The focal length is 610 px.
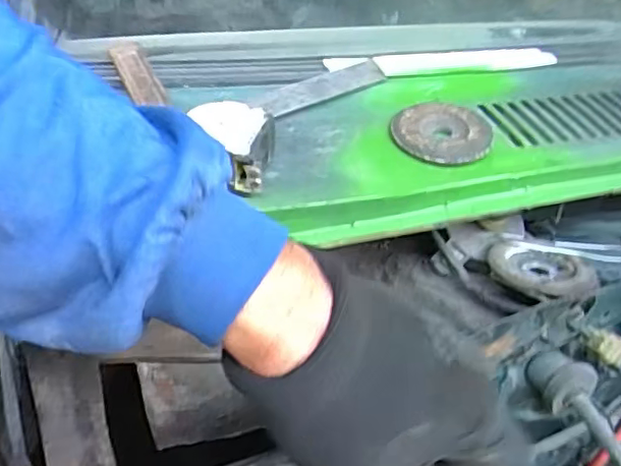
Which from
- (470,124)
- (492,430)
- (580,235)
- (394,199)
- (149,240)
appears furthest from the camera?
(580,235)

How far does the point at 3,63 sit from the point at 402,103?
1.240ft

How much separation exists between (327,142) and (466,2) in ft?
0.754

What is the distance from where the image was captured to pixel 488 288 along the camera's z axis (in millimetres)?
529

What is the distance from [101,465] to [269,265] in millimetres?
162

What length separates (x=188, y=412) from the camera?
46.1cm

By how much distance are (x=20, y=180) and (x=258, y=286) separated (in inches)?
3.60

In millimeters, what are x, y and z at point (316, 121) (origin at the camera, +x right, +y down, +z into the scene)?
(5, -93, 509)

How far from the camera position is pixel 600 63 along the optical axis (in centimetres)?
61.4

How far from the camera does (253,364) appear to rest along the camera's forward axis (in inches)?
9.23

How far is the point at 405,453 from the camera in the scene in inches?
9.46

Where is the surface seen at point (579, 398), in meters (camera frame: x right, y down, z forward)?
(0.210, 0.129, 0.476)

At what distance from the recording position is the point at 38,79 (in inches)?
8.61

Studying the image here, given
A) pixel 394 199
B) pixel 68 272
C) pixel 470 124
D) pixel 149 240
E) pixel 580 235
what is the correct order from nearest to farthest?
pixel 149 240, pixel 68 272, pixel 394 199, pixel 470 124, pixel 580 235

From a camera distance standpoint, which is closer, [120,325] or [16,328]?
[120,325]

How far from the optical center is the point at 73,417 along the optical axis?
334 mm

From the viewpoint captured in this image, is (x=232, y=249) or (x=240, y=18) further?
(x=240, y=18)

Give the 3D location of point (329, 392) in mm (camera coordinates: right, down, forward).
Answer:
(7, 59, 226)

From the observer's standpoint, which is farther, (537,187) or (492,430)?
(537,187)

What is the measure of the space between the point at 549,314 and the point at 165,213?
1.107 ft

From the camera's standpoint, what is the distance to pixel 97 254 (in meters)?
0.219

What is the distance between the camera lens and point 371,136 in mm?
505

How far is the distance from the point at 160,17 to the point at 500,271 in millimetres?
368
